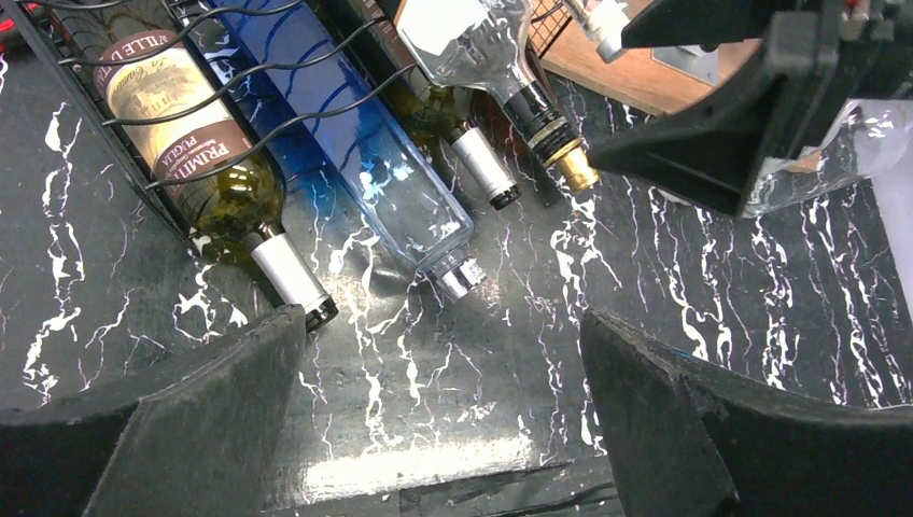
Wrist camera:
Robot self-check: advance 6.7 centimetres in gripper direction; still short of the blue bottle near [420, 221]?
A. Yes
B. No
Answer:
A. Yes
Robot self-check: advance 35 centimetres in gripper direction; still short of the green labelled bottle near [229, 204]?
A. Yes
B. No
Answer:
B. No
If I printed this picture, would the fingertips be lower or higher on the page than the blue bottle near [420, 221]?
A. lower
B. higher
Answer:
A. lower
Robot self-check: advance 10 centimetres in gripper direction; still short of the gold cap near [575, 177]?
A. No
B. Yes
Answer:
B. Yes
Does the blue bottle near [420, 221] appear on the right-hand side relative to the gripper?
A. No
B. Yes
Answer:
A. No
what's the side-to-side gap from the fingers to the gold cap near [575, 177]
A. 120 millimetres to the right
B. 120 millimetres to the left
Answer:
A. 120 millimetres to the right
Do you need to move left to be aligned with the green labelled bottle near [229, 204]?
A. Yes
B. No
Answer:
A. Yes
